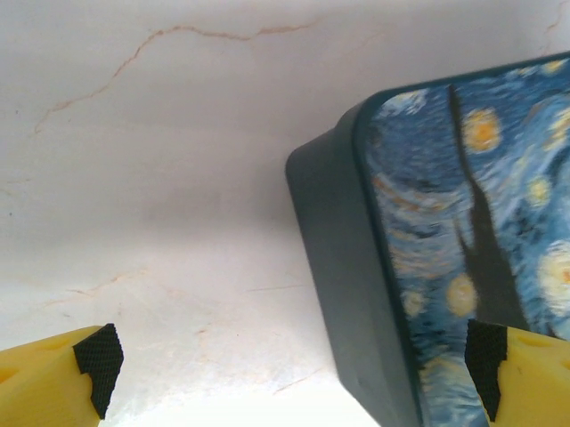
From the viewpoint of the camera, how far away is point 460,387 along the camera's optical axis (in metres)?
0.102

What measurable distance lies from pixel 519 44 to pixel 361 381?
0.675ft

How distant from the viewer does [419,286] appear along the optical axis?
0.098m

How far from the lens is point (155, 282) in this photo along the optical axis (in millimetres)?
149

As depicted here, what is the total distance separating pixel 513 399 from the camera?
7.5 centimetres

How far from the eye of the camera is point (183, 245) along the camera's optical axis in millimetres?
152

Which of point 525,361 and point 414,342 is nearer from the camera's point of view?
point 525,361

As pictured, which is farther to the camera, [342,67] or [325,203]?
[342,67]

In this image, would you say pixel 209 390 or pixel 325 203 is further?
pixel 209 390

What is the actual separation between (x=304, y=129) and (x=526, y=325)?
116 millimetres

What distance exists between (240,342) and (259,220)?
5.6 cm

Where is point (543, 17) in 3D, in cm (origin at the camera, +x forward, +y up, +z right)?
(20.6, 11.5, 15.3)

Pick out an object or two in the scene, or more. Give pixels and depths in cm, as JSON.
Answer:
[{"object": "pale marbled tabletop", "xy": [161, 178], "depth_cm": 15.0}]

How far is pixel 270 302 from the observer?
16.2 cm

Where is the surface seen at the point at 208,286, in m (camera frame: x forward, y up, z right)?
(0.155, -0.033, -0.034)

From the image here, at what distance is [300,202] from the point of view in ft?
0.503

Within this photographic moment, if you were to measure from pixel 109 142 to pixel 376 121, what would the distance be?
4.31 inches

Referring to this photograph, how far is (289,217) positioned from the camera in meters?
0.165
